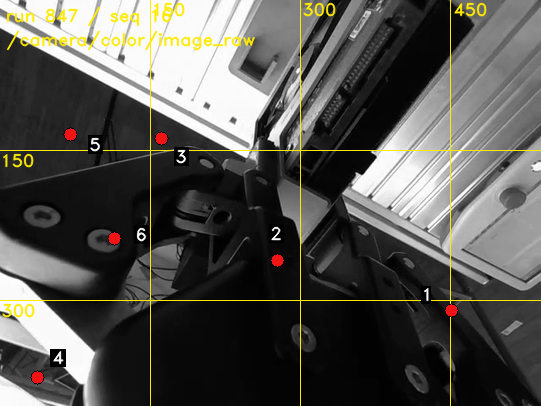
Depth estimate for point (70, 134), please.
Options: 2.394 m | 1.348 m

1.348 m

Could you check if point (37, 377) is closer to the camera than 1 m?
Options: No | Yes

No

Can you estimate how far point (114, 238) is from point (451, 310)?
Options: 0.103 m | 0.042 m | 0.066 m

0.103 m

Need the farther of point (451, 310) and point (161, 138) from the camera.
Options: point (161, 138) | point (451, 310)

point (161, 138)

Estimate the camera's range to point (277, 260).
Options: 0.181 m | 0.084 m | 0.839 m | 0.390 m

0.084 m

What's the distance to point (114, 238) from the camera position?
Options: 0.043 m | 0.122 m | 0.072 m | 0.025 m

0.072 m

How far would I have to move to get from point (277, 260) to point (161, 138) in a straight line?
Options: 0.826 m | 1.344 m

1.344 m

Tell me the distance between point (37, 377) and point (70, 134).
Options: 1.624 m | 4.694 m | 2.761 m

1.624 m

